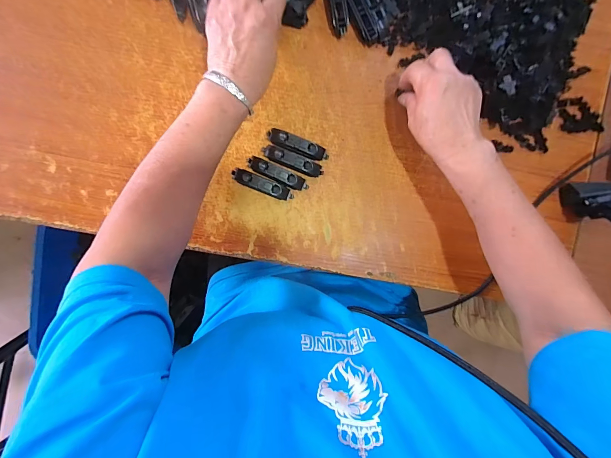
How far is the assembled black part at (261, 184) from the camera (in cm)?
39.5
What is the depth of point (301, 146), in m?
0.388
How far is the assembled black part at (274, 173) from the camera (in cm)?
39.6
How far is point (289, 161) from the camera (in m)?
0.390
